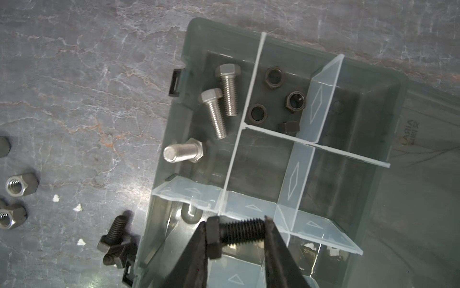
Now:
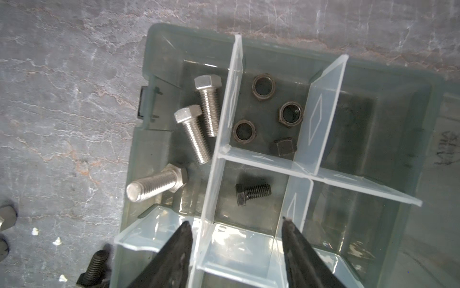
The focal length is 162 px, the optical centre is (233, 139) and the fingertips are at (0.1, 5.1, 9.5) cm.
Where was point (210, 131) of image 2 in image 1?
[228, 111]
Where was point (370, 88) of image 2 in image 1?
[357, 84]
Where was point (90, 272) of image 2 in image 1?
[112, 232]
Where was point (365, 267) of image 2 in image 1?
[347, 227]
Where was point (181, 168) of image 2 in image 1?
[201, 142]
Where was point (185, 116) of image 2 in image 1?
[210, 96]
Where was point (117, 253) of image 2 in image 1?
[151, 203]
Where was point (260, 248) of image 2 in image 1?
[266, 209]
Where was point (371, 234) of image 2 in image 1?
[352, 203]
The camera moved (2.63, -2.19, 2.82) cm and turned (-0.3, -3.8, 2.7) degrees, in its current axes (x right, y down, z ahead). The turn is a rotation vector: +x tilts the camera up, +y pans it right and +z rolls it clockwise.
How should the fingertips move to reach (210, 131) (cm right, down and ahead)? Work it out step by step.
In image 1: (228, 111)
Lens distortion: small
With the camera's turn undone = (228, 111) rotated by (0.3, 3.8, -2.7) degrees = (237, 110)
Shift in x = 237 - 210 = 27 px
Pixels from centre = 237 - 233 = 4 px
Depth = (focal length * move right - pixels from centre * move ahead) / shift = (162 * 2.63 - 4 * 2.82) / 27 = (426.06 - 11.28) / 27 = 414.78 / 27 = 15.4 cm
Right of the camera = (x - centre x) * depth / focal length = (210 - 233) * 15.4 / 162 = -2.2 cm
Down from the camera = (y - centre y) * depth / focal length = (131 - 139) * 15.4 / 162 = -0.8 cm
Offset = (right, down, depth) - fingertips = (-2.2, -0.8, 15.4) - (0.1, 5.1, 9.5) = (-2.3, -5.9, 5.9) cm
Is that point where the fingertips would close? no
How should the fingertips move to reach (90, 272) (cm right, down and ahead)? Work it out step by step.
In image 1: (112, 232)
Lens distortion: small
With the camera's turn undone = (112, 232) rotated by (0.3, 3.8, -2.7) degrees = (132, 232)
Shift in x = 132 - 90 = 42 px
Pixels from centre = 132 - 233 = -101 px
Depth = (focal length * move right - pixels from centre * move ahead) / shift = (162 * 2.63 - (-101) * 2.82) / 42 = (426.06 - (-284.82)) / 42 = 710.88 / 42 = 16.9 cm
Right of the camera: about -14.9 cm
Down from the camera: about 12.9 cm
Offset = (right, down, depth) - fingertips = (-14.9, 12.9, 16.9) - (0.1, 5.1, 9.5) = (-15.0, 7.8, 7.4) cm
Is that point where the fingertips would close? no
